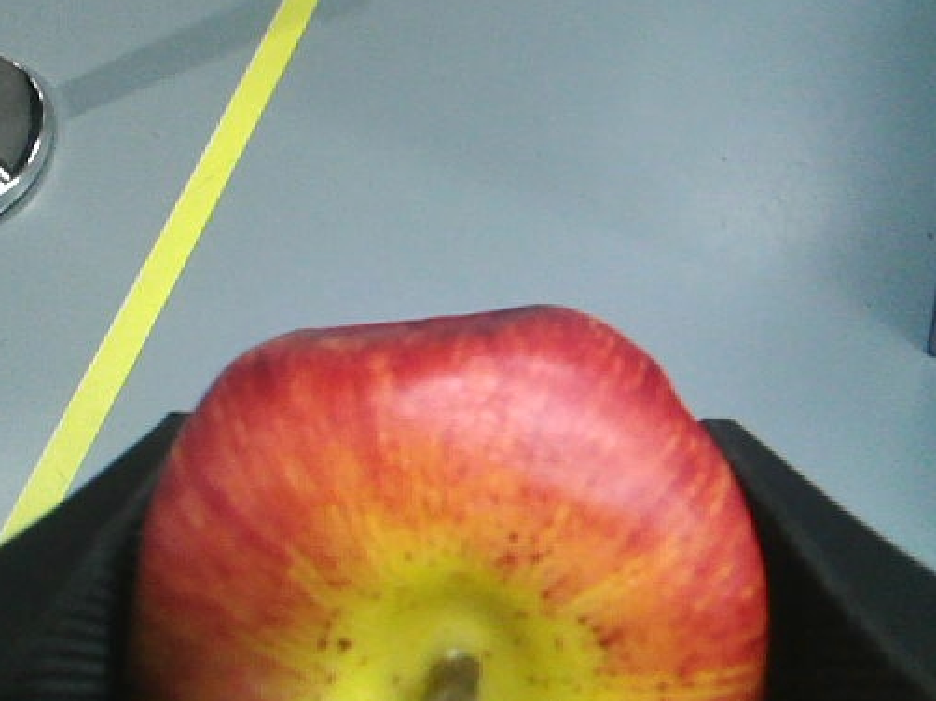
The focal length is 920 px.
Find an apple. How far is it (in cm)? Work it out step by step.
Pixel: (452, 522)
Endpoints: (146, 517), (748, 517)
Span in pixels = 748 - 146 = 602 px
Actual span ~ 6.1 cm
Distance = focal length * actual span / span in pixels = 920 * 6.1 / 602 = 9.3 cm
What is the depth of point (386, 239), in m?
1.238
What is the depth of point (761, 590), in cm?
9.4
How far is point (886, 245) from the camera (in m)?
1.167
